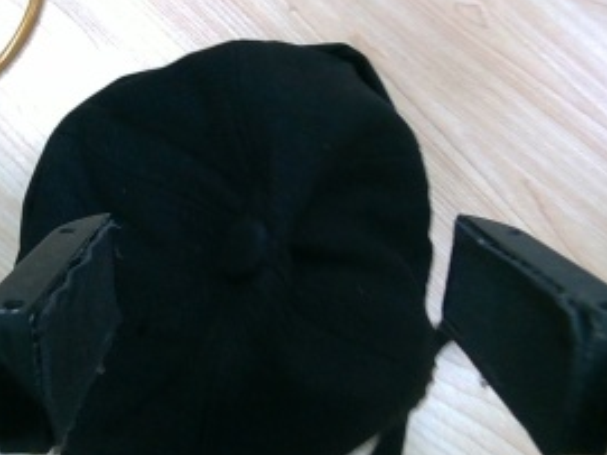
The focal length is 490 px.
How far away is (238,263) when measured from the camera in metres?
0.19

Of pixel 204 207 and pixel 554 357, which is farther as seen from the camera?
pixel 204 207

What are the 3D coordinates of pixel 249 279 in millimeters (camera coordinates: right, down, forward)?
(-22, 20, 194)

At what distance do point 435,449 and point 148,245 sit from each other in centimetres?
16.2

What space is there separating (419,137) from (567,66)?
0.312 ft

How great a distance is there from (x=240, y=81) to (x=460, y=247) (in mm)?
125

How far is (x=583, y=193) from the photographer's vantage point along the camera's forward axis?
0.889ft

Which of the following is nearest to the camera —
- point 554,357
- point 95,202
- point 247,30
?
point 554,357

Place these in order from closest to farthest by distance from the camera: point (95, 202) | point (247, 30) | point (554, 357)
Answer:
point (554, 357), point (95, 202), point (247, 30)

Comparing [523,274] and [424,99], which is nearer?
[523,274]

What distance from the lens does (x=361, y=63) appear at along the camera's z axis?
0.25 m

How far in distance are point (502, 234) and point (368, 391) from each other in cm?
12.7

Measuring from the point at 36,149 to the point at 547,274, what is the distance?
221 millimetres

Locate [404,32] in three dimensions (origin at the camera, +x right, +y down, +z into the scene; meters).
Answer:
(0.053, -0.104, 0.265)

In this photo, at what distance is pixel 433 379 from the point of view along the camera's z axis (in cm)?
23.7

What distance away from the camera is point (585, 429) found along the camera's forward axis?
74mm

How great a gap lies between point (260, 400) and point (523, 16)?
24.4cm

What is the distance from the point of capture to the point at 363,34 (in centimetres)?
26.0

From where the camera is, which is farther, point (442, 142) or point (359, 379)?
point (442, 142)

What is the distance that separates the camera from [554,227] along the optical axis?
26.5 cm

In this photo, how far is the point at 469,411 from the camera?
24.3 centimetres

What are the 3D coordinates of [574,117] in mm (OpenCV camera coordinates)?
(142, -59, 276)

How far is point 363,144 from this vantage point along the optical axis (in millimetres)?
205
